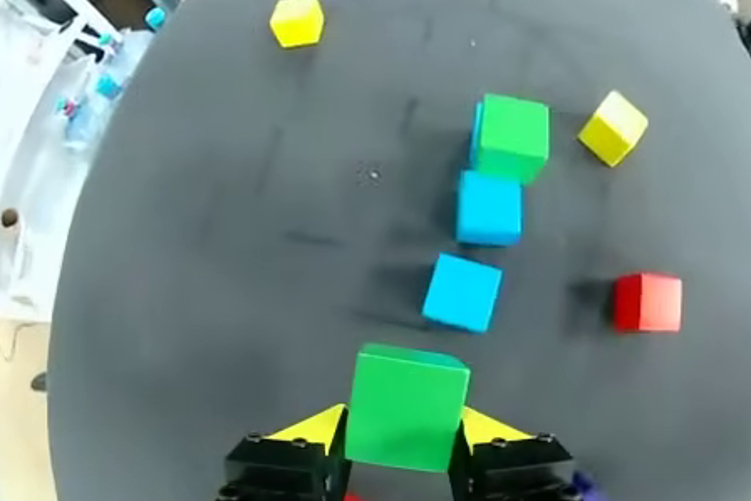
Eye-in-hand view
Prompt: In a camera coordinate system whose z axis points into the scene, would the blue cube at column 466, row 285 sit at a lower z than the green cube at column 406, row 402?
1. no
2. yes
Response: 1.

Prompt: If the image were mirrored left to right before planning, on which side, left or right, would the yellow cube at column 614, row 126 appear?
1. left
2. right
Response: 1.

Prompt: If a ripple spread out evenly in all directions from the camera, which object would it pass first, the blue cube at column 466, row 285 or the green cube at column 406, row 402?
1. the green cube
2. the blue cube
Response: 1.

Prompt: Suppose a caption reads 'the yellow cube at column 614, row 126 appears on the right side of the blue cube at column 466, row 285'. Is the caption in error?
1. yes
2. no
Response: 2.

